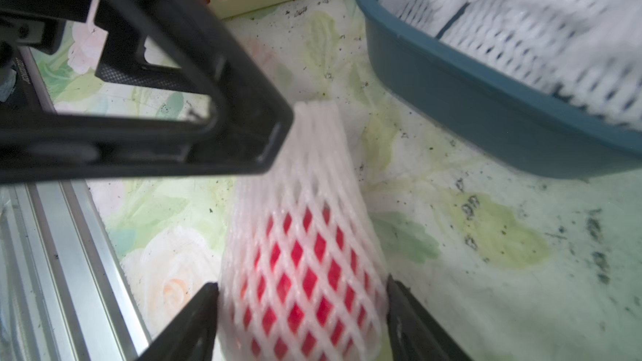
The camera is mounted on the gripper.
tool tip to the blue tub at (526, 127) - 0.103 meters
